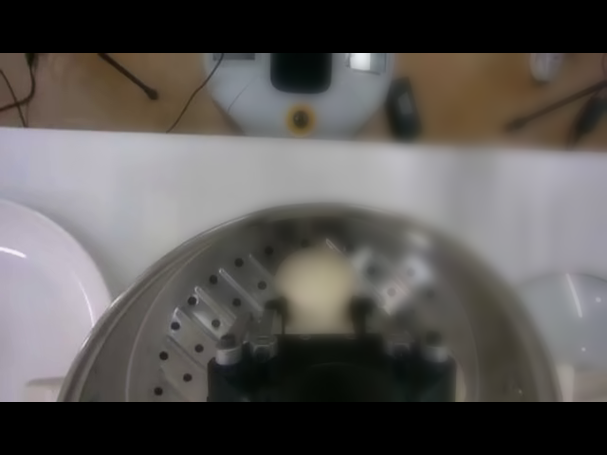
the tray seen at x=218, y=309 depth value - 0.24 m.
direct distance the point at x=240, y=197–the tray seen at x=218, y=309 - 0.17 m.
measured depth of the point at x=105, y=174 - 0.36 m.
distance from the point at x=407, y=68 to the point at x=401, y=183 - 0.92 m.
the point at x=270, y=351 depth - 0.15 m.
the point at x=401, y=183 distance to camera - 0.40 m.
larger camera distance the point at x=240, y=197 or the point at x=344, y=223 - The point at x=240, y=197.
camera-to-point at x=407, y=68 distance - 1.12 m.
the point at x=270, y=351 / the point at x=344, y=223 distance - 0.12 m.
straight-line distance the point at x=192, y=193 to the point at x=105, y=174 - 0.10 m.
